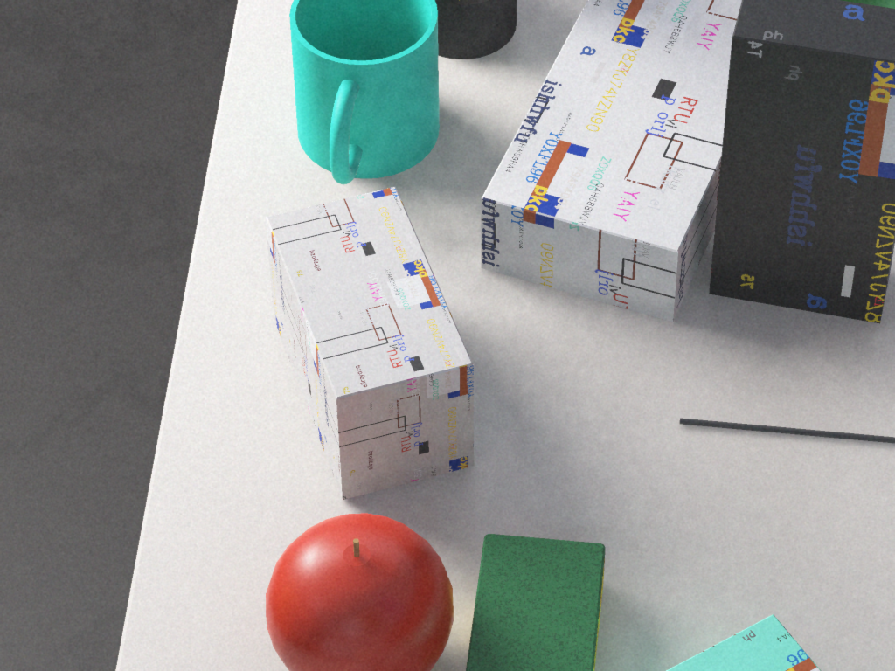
What's the camera depth reading for the box at column 619, row 157 (cm)? Tell me briefly.
Answer: 141 cm, roughly.
Does the mug at column 365, row 96 lie beyond 200 cm of the camera?
Answer: no
Find the depth of pixel column 598, row 121. Answer in cm. Tell me briefly.
Answer: Depth: 143 cm.
